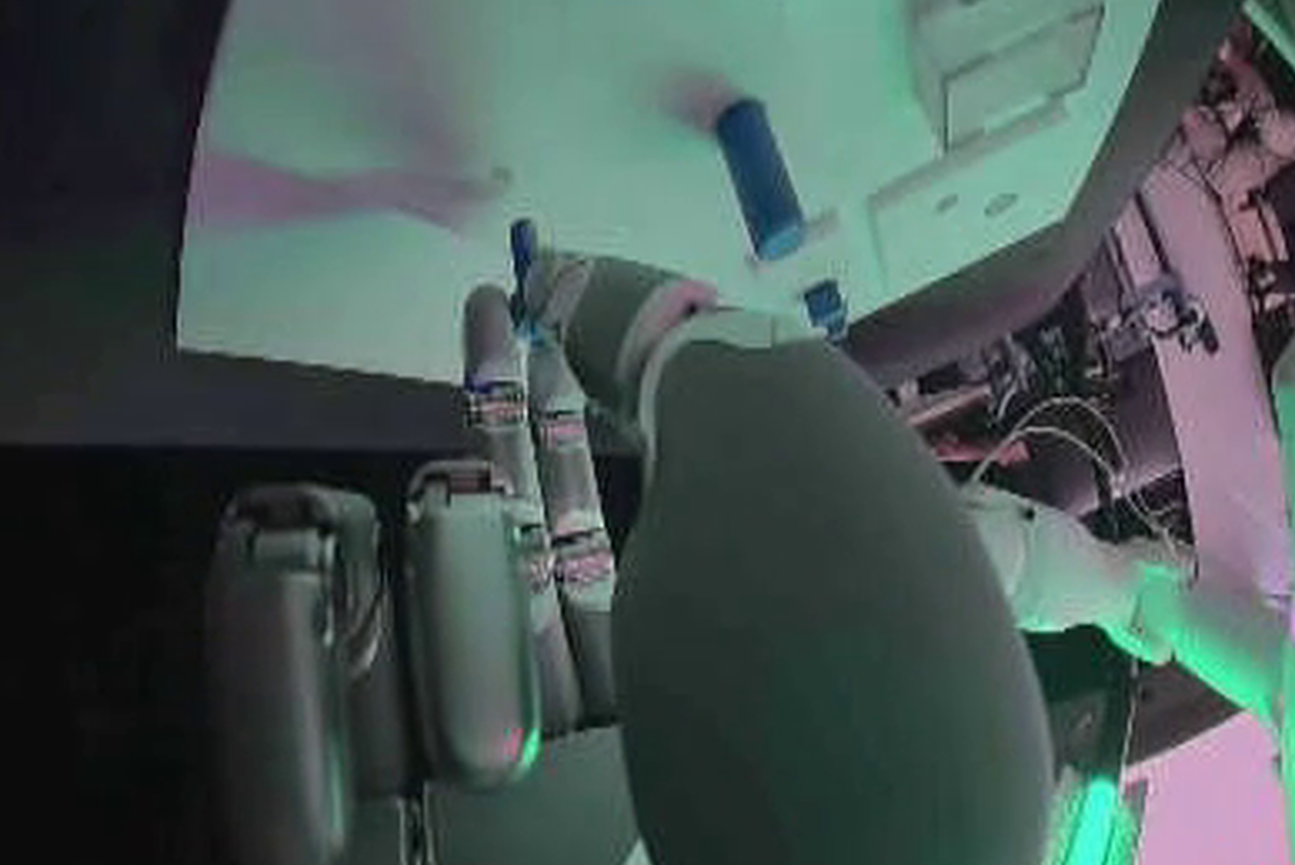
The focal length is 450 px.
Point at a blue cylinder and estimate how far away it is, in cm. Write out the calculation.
Position in the image: (772, 212)
Opposite edges: (736, 106), (784, 252)
Apparent size = √((784 − 736)² + (252 − 106)²) = 154 px
Actual size ≈ 4.2 cm
Distance from the camera = focal length × actual size / apparent size = 450 × 4.2 / 154 = 12.3 cm
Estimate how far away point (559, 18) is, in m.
0.089
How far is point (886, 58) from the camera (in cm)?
11.7
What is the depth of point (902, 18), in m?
0.102
